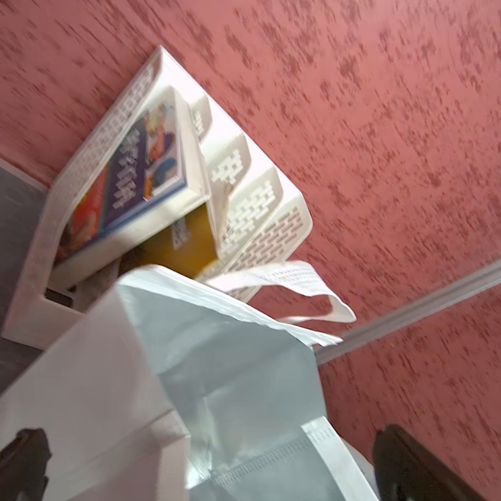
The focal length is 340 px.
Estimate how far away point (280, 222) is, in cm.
60.8
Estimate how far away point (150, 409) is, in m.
0.18
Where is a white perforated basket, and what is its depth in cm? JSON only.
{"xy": [45, 319], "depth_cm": 36.1}
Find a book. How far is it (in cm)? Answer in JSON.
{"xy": [152, 185], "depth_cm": 36.0}
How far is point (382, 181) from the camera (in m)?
0.60
